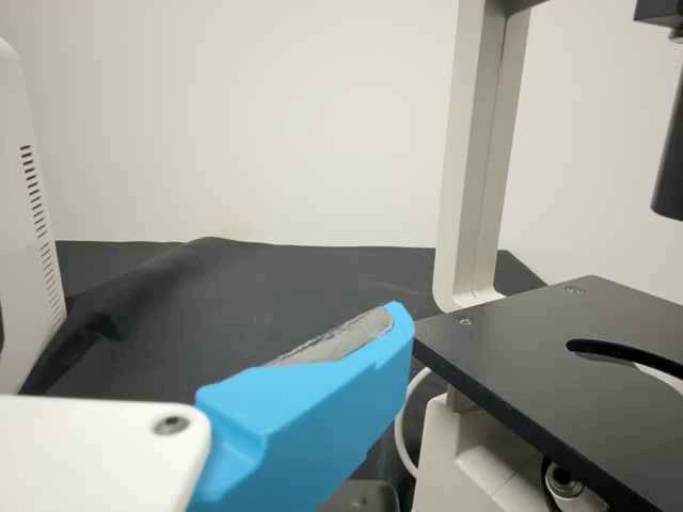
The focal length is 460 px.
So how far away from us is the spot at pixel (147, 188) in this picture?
41.8 inches
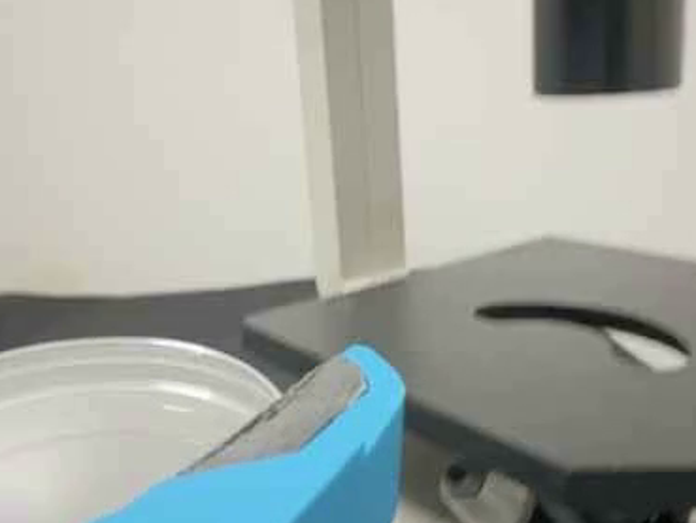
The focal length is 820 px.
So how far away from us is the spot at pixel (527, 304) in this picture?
12.6 inches
